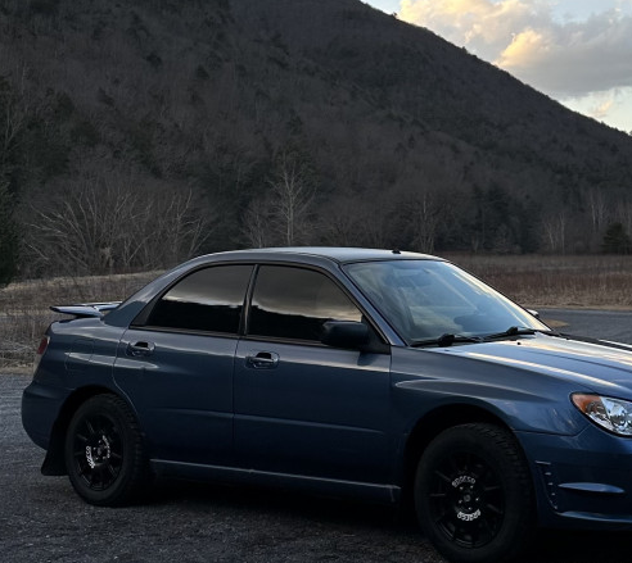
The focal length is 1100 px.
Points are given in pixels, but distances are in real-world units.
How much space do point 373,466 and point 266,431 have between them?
747mm

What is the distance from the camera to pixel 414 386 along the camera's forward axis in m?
5.70

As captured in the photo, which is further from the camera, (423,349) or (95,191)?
(95,191)

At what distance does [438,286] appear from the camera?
6752 millimetres

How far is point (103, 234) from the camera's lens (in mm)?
53802

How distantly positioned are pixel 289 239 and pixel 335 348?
56456 mm

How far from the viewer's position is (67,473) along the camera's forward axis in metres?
7.39

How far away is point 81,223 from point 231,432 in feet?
174

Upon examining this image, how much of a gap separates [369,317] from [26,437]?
505 centimetres

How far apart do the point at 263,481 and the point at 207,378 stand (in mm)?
703

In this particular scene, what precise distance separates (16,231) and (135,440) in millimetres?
31060

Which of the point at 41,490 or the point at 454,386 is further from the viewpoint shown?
the point at 41,490

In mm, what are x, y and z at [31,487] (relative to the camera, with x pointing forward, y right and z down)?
(7803, -1981, 1445)

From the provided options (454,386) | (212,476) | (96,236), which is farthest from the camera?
(96,236)

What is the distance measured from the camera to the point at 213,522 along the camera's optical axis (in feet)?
21.9

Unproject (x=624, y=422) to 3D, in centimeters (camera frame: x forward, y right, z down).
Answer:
(523, 149, 68)

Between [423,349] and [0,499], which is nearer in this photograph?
[423,349]

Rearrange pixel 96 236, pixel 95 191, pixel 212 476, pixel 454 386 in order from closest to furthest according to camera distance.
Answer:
pixel 454 386 < pixel 212 476 < pixel 96 236 < pixel 95 191

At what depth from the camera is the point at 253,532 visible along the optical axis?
639 cm

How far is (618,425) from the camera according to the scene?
522 centimetres

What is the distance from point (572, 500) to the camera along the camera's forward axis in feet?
17.0

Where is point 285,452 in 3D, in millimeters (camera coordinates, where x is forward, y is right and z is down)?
(6209, -168, 963)

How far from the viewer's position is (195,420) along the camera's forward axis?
21.7 ft
